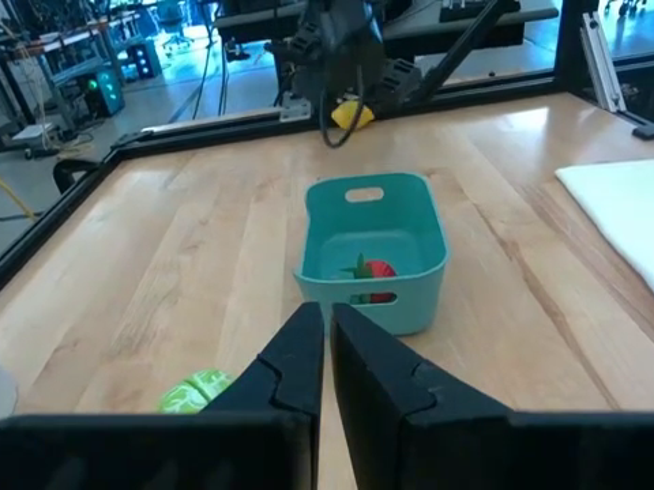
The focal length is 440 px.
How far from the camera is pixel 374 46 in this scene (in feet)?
1.440

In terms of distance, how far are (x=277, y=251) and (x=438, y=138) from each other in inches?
12.41

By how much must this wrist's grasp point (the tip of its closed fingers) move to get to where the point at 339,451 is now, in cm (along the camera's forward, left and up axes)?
(13.5, -0.7, -9.4)

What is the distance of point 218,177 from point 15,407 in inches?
15.16

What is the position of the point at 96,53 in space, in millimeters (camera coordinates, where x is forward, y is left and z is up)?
(4287, 2350, 1951)

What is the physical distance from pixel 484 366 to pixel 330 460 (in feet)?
0.371

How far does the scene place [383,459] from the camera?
0.225ft

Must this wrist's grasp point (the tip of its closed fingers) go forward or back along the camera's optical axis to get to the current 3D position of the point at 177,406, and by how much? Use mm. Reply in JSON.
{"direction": "forward", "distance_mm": 122}

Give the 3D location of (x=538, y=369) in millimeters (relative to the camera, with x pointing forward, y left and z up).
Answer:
(276, -127, -75)

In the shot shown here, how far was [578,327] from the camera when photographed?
11.86 inches

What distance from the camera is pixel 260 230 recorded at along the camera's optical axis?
1.535 feet

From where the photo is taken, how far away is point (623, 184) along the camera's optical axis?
0.434 meters

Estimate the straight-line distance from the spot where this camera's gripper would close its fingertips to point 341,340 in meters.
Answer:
0.019

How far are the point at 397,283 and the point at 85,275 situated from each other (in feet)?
1.090

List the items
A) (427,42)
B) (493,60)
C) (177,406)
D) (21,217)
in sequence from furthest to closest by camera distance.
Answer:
(21,217)
(427,42)
(493,60)
(177,406)

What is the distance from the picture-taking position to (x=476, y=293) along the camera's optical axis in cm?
34.2

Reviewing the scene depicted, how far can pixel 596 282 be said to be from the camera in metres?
0.336

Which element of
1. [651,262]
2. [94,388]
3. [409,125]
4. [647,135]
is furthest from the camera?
[409,125]

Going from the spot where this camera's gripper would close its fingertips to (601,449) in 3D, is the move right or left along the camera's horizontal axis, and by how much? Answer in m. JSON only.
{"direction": "right", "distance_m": 0.022}

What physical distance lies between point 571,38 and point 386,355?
0.758 m

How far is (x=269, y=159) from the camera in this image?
63.8cm

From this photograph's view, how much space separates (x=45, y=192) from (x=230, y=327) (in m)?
3.455

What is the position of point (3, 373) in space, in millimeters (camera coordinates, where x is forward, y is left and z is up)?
(296, 234, -93)

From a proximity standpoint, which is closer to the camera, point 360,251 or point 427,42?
point 360,251

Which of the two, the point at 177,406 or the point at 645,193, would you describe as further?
the point at 645,193

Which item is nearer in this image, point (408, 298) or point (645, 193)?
point (408, 298)

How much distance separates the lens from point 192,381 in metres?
0.245
